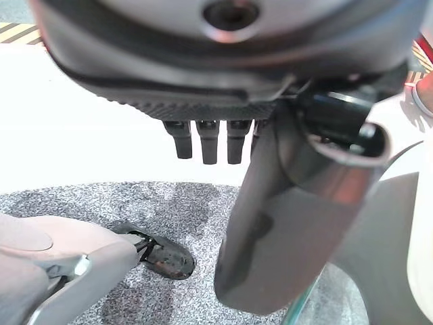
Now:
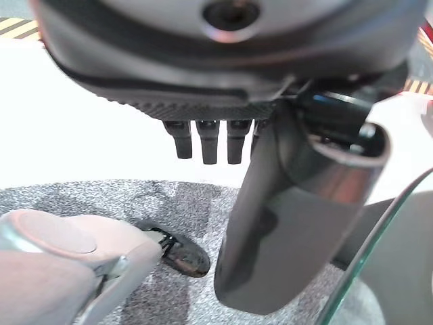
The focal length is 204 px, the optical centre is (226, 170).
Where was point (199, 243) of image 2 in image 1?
[182, 244]
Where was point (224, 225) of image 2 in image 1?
[208, 224]
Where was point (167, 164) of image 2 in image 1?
[144, 165]
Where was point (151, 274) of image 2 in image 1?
[131, 280]
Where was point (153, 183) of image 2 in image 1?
[131, 184]
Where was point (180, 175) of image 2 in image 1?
[159, 175]
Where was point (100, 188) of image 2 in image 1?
[73, 193]
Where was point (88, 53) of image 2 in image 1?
on the gripper
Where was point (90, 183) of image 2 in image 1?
[62, 188]
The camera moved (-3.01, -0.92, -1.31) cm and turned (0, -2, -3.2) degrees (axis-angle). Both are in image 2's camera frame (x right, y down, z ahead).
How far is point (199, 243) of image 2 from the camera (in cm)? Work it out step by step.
Same point in image 1: (182, 244)
Lens distortion: small
With the camera's turn undone = (182, 244) rotated by (0, 2, 3.2) degrees = (185, 241)
Shift in x = 185 - 199 = -14 px
Pixels from centre = 185 - 226 = -41 px
Depth = (focal length * move right - pixels from centre * move ahead) / shift = (204 * (-3.01) - (-41) * (-1.31)) / (-14) = (-614.04 - 53.71) / (-14) = -667.75 / (-14) = 47.7 cm
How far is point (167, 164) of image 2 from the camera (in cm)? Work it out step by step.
Same point in image 1: (144, 165)
Lens distortion: small
With the camera's turn undone = (144, 165) rotated by (0, 2, 3.2) degrees = (153, 161)
Shift in x = 153 - 167 = -14 px
Pixels from centre = 153 - 226 = -73 px
Depth = (focal length * move right - pixels from centre * move ahead) / shift = (204 * (-3.01) - (-73) * (-1.31)) / (-14) = (-614.04 - 95.63) / (-14) = -709.67 / (-14) = 50.7 cm
